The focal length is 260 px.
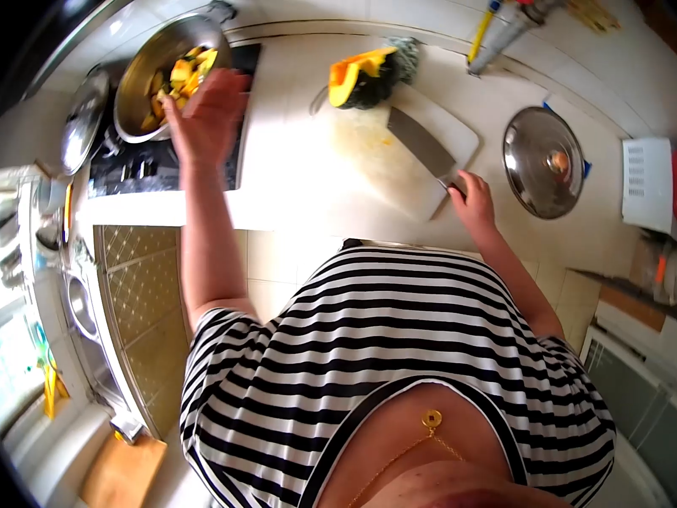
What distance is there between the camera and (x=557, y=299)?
1285 mm

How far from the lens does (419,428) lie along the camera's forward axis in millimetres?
140

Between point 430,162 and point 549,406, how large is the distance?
515mm

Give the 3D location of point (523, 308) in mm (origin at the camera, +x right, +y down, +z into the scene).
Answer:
(268, 77, 302)

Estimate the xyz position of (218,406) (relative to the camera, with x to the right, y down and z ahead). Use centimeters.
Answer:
(-9.8, 11.8, 16.4)

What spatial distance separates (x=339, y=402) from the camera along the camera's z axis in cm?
16.1

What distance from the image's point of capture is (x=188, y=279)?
1.089 ft

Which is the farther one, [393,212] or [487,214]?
[393,212]

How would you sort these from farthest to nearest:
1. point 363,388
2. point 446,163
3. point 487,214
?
point 446,163, point 487,214, point 363,388

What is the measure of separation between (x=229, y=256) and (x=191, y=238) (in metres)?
0.064

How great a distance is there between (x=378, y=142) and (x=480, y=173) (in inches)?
11.73

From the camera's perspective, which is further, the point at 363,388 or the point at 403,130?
the point at 403,130

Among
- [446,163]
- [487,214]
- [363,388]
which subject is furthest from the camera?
[446,163]

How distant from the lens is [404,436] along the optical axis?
137 millimetres

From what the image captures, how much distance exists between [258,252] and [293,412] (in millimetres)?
1257

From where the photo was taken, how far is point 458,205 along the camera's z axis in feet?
1.541

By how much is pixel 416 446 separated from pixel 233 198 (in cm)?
62.4

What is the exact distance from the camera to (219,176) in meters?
0.327

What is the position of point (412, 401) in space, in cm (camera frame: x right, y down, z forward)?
(5.1, 10.4, 15.7)

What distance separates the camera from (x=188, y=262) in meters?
0.330

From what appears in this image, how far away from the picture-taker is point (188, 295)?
335mm

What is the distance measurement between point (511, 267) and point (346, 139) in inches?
16.62
